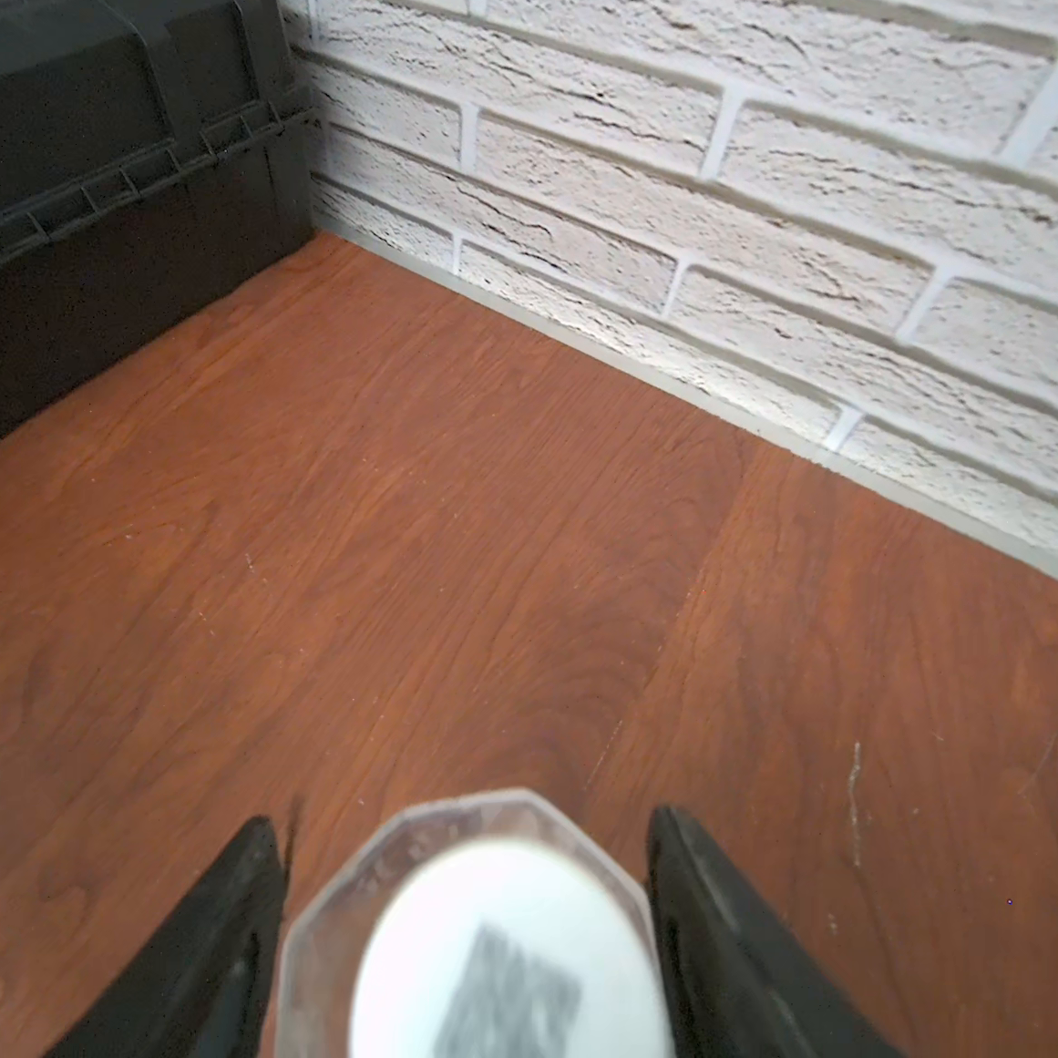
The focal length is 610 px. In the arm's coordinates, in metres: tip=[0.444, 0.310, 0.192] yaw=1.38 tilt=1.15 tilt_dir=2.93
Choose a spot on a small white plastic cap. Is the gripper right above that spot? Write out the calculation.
Small white plastic cap: pixel (508, 950)
Where the gripper would land: (475, 851)
Error right in the picture ~ 0.003 m
Error up in the picture ~ -0.014 m
Picture right, in the arm's axes = (cos(yaw), sin(yaw)) = (cos(1.38), sin(1.38)) = (0.190, 0.982)
Picture up, in the arm's axes = (-sin(yaw), cos(yaw)) = (-0.982, 0.190)
Move = error right * picture right + error up * picture up = 0.003 * (0.190, 0.982) + (-0.014) * (-0.982, 0.190) = (0.014, 0.000) m
Target = tip + move = (0.444, 0.310) + (0.014, 0.000) = (0.458, 0.310) m
Length of the move = sqrt(0.014**2 + 0.000**2) = 0.014 m
Lined up (within 0.02 m)? 0.014 < 0.02, so yes
